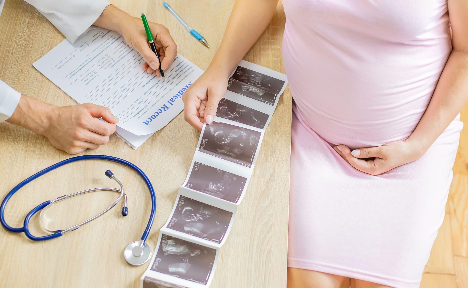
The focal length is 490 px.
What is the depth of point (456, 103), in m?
0.952
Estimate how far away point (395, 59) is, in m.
0.913
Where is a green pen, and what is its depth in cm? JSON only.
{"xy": [151, 42], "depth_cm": 101.3}
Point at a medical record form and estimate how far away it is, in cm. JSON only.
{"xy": [120, 82], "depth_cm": 99.8}
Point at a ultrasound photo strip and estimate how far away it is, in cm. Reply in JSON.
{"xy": [200, 219], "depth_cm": 86.1}
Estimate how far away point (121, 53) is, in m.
1.039
